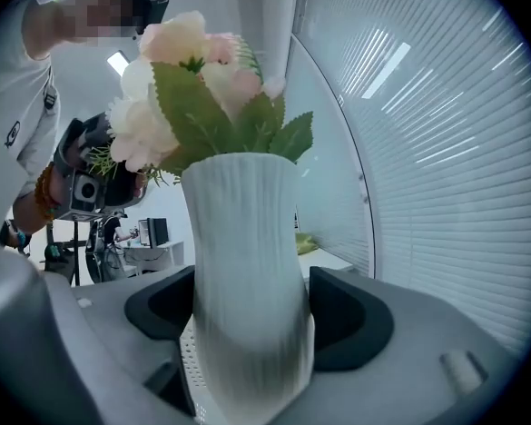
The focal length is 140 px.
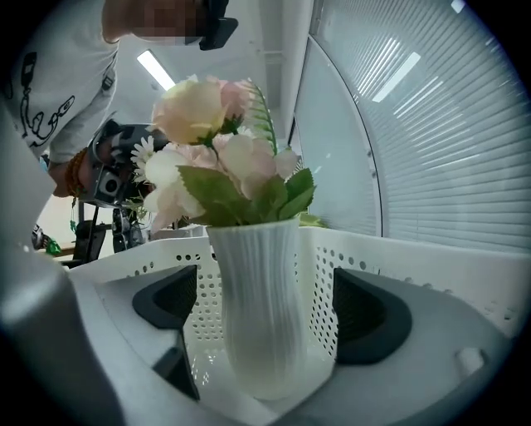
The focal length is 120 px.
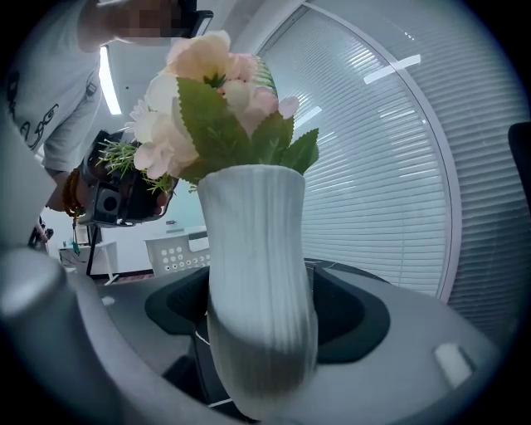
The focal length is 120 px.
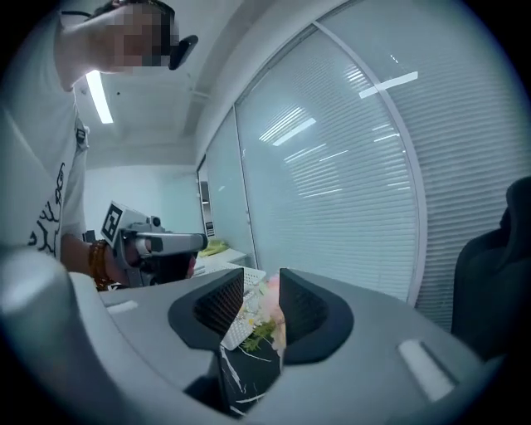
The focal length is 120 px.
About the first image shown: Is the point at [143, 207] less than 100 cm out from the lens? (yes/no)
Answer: no
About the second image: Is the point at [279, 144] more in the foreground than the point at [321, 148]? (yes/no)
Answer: no
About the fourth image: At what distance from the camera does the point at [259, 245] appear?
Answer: 108.0 cm
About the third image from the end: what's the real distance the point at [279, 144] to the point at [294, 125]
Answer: 68.0 cm
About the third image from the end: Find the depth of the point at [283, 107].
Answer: 204.7 cm
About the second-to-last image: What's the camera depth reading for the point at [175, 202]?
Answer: 235.5 cm
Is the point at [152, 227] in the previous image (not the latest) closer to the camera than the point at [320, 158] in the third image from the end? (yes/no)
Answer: no
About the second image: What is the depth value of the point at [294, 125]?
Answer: 186.9 cm
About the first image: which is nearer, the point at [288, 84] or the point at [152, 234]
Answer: the point at [288, 84]
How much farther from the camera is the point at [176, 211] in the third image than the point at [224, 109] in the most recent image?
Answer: 100.5 cm
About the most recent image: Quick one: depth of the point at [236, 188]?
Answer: 126.4 cm
